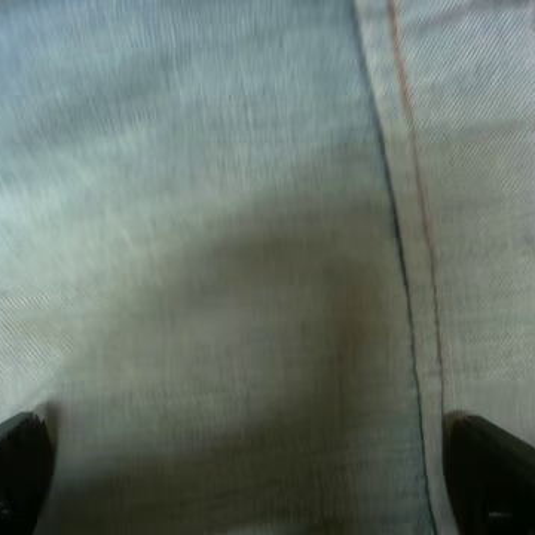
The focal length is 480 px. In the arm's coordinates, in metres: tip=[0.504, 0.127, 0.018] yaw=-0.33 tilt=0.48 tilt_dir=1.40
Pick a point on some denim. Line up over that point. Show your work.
Denim: at (167, 216)
Where the gripper would land: (251, 421)
Offset right in the image ~ -0.019 m
Offset up in the image ~ 0.047 m
Image right, in the arm's axes = (cos(yaw), sin(yaw)) = (cos(-0.33), sin(-0.33)) = (0.946, -0.324)
Image up, in the arm's axes = (-sin(yaw), cos(yaw)) = (0.324, 0.946)
Move = offset right * image right + offset up * image up = -0.019 * (0.946, -0.324) + 0.047 * (0.324, 0.946) = (-0.003, 0.051) m
Goal = tip + move = (0.504, 0.127) + (-0.003, 0.051) = (0.501, 0.178) m
Distance to move = sqrt((-0.003)**2 + 0.051**2) = 0.051 m
Lined up already (within 0.02 m)? 0.051 >= 0.02, so no
